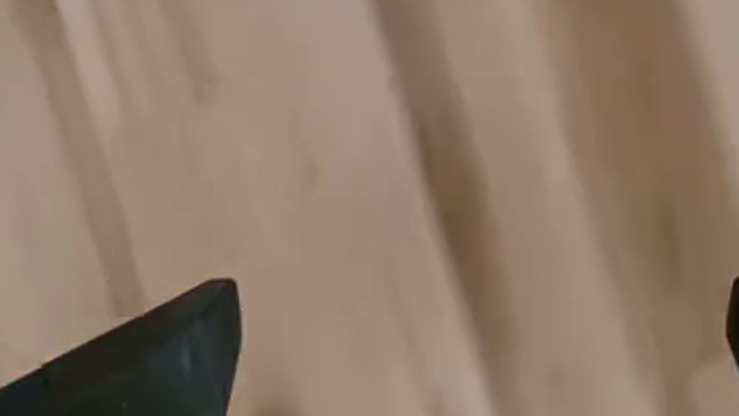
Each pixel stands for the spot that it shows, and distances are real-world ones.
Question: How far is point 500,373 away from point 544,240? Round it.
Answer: 4 cm.

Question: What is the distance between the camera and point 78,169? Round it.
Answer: 22 cm.

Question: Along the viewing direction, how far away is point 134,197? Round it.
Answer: 22 cm.

